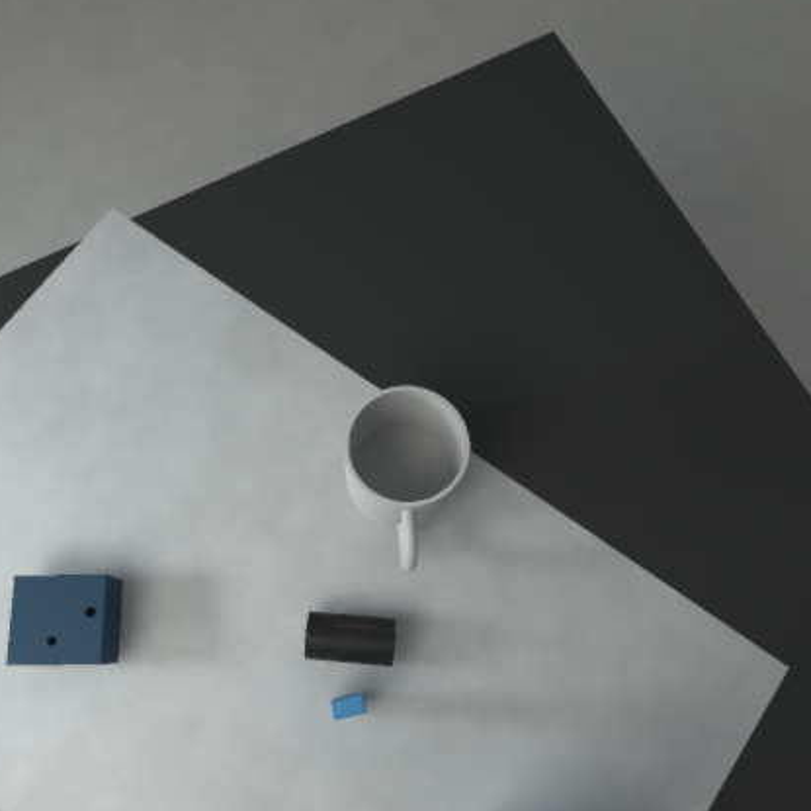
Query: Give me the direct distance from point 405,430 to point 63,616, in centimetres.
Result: Approx. 27.6cm
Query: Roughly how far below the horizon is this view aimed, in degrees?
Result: Approx. 70 deg
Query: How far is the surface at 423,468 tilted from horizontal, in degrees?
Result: Approx. 0 deg
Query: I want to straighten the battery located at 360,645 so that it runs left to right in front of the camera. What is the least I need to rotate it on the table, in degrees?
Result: Approx. 4 deg
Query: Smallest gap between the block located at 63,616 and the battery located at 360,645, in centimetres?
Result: Approx. 13.3cm
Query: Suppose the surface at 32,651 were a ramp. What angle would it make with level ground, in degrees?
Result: Approx. 0 deg
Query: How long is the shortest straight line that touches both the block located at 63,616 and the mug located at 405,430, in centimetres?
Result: Approx. 17.7cm
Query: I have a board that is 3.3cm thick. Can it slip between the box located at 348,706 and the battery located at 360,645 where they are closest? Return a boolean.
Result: False
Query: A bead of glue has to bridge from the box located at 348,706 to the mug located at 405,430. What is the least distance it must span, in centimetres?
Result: Approx. 8.5cm
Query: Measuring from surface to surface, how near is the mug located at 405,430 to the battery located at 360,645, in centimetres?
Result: Approx. 3.5cm
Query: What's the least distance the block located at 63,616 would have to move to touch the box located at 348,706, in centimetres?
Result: Approx. 15.5cm
